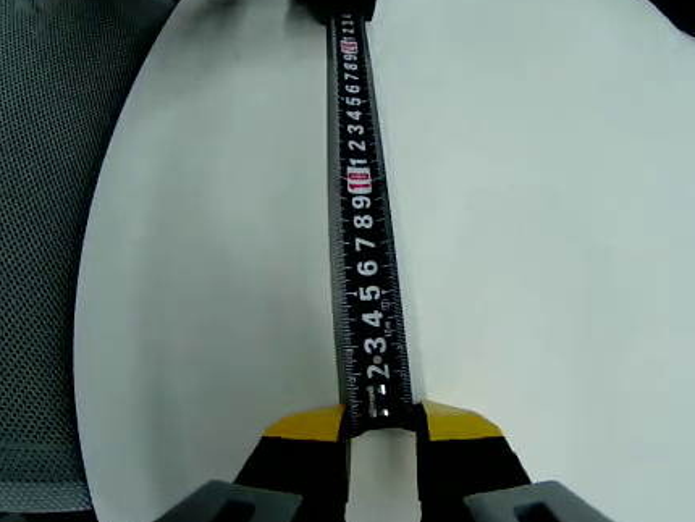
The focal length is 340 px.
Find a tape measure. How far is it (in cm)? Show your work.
Position in the image: (367, 293)
Opposite edges: (332, 226), (390, 219)
Span in pixels = √((390 − 332)² + (226 − 219)²) = 58 px
Actual span ≈ 2.4 cm
Depth = focal length × actual span ÷ span in pixels = 340 × 2.4 ÷ 58 = 14.1 cm
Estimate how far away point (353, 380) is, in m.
0.117
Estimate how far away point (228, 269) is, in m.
0.146
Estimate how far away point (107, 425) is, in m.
0.118
